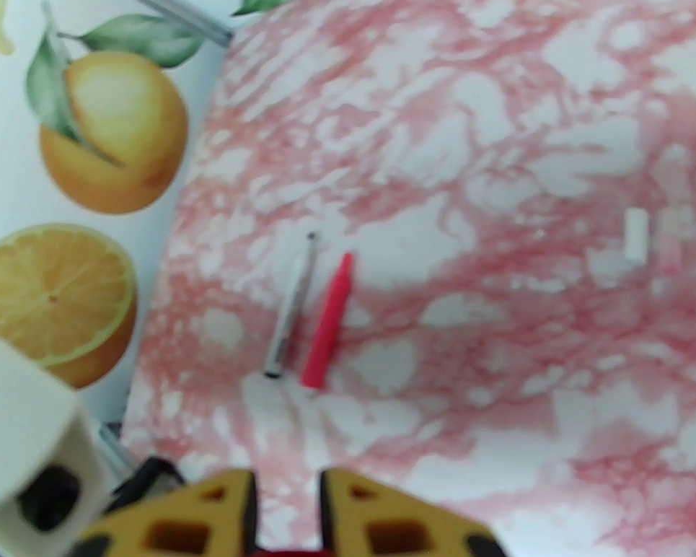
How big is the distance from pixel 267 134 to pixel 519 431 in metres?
0.442

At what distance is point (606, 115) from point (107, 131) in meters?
0.697

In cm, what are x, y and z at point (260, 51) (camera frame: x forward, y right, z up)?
(64.2, -12.1, 33.2)

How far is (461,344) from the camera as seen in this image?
12.62 inches

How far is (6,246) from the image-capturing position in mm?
573

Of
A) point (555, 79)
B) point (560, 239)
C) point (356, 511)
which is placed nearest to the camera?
point (356, 511)

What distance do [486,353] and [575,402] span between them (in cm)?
7.3

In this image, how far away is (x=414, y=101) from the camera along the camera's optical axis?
40.7cm

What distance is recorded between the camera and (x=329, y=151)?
1.540 feet

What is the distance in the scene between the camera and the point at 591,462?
236 mm

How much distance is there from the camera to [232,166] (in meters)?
0.598

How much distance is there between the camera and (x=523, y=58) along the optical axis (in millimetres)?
335

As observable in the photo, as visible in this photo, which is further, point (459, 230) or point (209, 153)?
point (209, 153)

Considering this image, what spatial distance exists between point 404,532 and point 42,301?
0.721 meters

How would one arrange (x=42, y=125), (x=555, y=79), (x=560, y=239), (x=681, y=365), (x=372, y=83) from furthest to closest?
1. (x=42, y=125)
2. (x=372, y=83)
3. (x=555, y=79)
4. (x=560, y=239)
5. (x=681, y=365)

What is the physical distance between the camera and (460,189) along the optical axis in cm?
35.2

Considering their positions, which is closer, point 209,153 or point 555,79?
point 555,79

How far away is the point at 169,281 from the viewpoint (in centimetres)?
63.9

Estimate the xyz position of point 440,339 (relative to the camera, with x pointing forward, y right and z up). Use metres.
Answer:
(0.333, 0.065, -0.043)

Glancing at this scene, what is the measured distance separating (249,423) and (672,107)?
447 mm

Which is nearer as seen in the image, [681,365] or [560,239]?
[681,365]

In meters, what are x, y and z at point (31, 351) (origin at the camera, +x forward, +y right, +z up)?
(0.610, -0.476, -0.119)

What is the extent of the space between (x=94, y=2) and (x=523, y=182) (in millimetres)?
731
